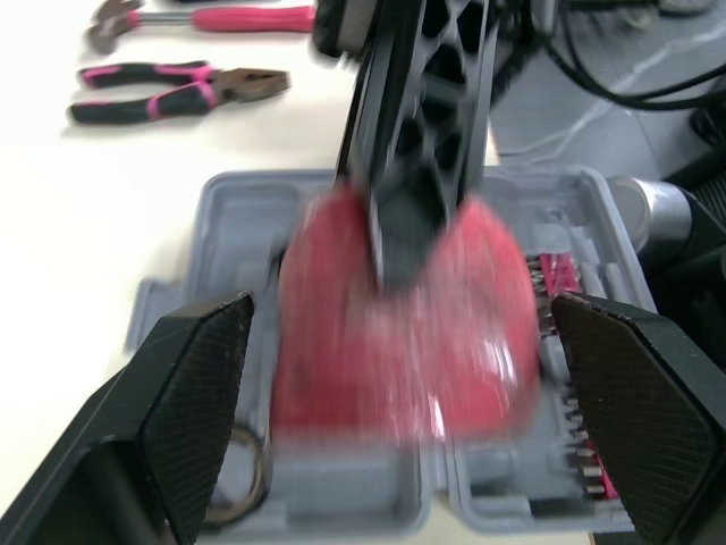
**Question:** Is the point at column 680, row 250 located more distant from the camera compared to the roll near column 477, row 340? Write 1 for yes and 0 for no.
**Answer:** 1

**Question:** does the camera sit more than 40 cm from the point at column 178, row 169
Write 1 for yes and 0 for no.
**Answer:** 0

